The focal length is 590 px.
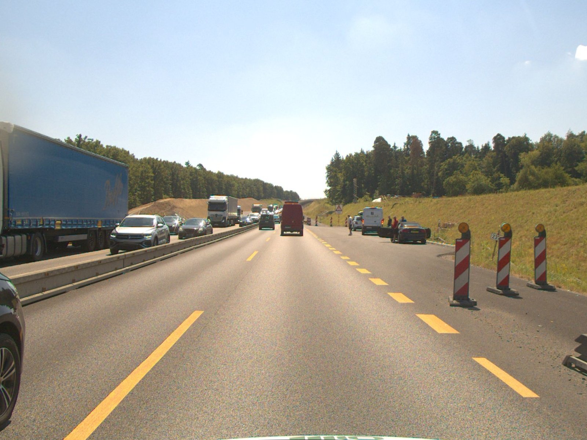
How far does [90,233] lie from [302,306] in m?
17.4

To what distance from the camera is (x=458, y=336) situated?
786 cm

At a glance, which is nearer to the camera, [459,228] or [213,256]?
[213,256]

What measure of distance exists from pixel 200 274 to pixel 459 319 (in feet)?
28.7

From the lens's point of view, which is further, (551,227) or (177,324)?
(551,227)

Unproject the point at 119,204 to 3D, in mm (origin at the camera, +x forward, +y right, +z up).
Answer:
(29257, -8561, 715)

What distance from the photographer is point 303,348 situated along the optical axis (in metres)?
7.06

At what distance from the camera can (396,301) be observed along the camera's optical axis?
11.3 m

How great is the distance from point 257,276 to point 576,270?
10.6 meters

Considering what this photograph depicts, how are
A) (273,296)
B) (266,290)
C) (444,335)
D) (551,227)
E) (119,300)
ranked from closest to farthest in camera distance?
(444,335) → (119,300) → (273,296) → (266,290) → (551,227)

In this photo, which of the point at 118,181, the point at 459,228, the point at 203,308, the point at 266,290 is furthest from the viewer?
the point at 459,228

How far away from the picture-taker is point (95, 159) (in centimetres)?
2579

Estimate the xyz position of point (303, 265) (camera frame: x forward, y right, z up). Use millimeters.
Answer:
(19277, 338, -1419)

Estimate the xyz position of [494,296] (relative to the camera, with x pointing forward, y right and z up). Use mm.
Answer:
(12063, 4120, -1500)

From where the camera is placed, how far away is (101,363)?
632 centimetres

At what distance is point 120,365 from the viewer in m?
6.21

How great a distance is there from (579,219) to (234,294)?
61.8 feet

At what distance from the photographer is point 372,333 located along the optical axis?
26.1 ft

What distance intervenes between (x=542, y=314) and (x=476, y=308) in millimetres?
1089

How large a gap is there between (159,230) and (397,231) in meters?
19.7

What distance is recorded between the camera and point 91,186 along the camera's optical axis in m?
25.0

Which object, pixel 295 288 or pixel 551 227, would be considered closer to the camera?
pixel 295 288

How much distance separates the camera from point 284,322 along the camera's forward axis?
8.77 metres
